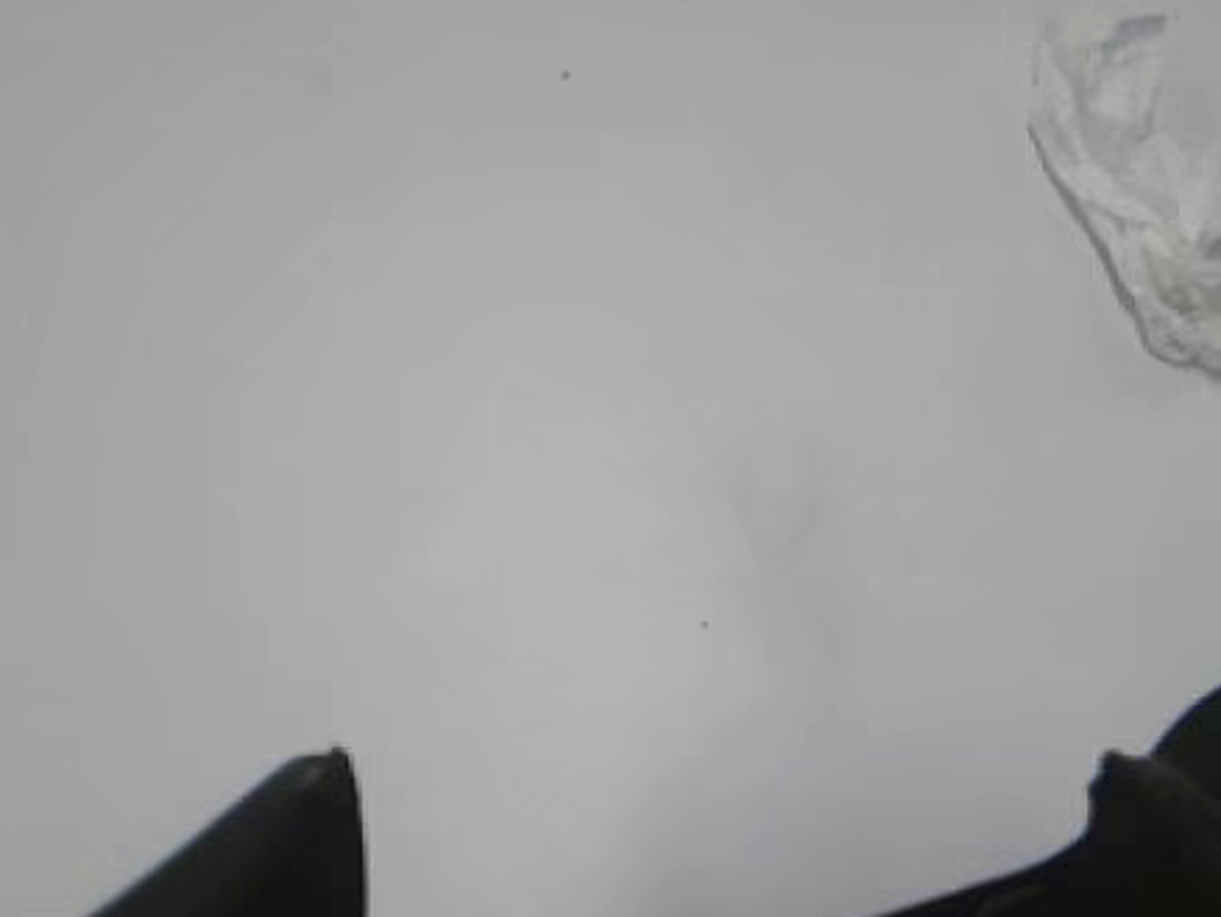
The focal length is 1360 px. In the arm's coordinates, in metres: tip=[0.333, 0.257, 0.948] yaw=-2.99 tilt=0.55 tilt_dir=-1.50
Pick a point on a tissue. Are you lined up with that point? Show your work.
Tissue: at (1211, 268)
Going straight down, the gripper lands at: (664, 797)
Offset right in the image: about 0.132 m
Offset up in the image: about 0.128 m
Image right, in the arm's axes = (cos(yaw), sin(yaw)) = (cos(-2.99), sin(-2.99)) = (-0.989, -0.151)
Image up, in the arm's axes = (-sin(yaw), cos(yaw)) = (0.151, -0.989)
Move = offset right * image right + offset up * image up = 0.132 * (-0.989, -0.151) + 0.128 * (0.151, -0.989) = (-0.111, -0.147) m
Target = tip + move = (0.333, 0.257) + (-0.111, -0.147) = (0.222, 0.110) m
Length of the move = sqrt((-0.111)^2 + (-0.147)^2) = 0.184 m
Lined up (within 0.02 m)? 0.184 >= 0.02, so no
